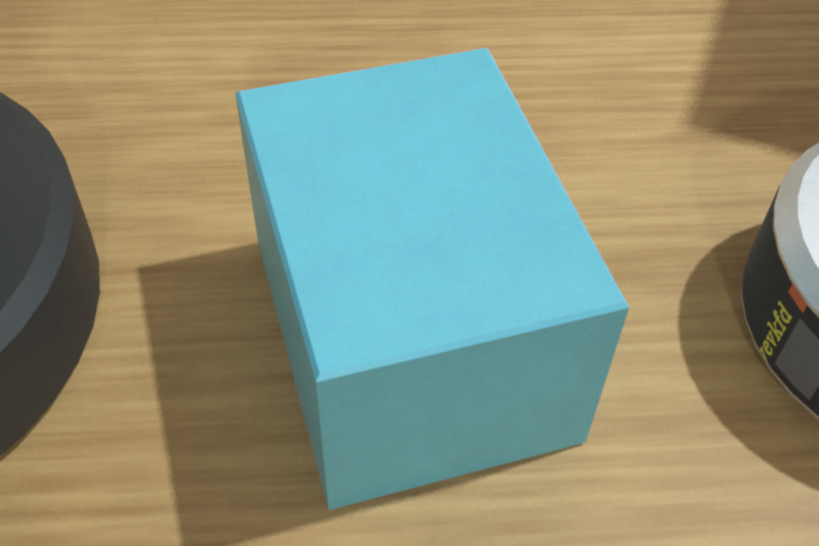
how far away is the block at (425,273) from the camera in this shot 18.6 centimetres
How much distance separates the camera from pixel (454,468)? 21.3 centimetres
i need the depth for pixel (810,417) 22.9 centimetres
How much is the distance from pixel (551,171) to the block at (425,273)? 3.8 centimetres
